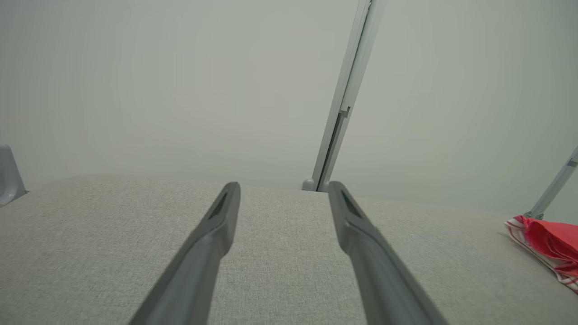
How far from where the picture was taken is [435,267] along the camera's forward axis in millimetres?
288

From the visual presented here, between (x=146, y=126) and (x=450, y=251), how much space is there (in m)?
0.768

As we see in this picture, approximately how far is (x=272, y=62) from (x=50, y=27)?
54.9cm

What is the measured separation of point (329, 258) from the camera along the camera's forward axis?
0.269m

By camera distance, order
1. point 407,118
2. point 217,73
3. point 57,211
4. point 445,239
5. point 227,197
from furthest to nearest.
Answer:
1. point 407,118
2. point 217,73
3. point 445,239
4. point 57,211
5. point 227,197

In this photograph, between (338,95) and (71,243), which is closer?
(71,243)

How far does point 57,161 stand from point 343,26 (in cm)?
92.5

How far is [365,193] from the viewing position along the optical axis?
0.819m

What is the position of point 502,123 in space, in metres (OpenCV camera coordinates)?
(0.743, -0.177, 0.740)

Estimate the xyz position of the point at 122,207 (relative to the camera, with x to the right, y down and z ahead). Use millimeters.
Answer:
(-228, 46, 297)

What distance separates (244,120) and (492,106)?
0.817 meters

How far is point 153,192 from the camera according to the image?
34.3 cm

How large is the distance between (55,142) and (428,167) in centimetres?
120.9

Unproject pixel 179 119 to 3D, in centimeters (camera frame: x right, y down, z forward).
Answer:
(-31.8, -15.8, 63.4)

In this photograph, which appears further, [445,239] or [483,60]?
[483,60]

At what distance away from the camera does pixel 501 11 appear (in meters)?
0.582

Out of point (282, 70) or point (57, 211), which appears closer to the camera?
point (57, 211)

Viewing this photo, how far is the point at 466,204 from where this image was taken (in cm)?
88.9

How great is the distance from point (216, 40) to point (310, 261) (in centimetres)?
57.5

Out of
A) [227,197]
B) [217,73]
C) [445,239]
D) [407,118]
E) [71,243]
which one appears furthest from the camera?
[407,118]

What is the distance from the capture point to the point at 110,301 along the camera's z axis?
18.3 centimetres

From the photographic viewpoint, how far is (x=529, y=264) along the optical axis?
341 mm

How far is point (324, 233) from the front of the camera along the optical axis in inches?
12.31
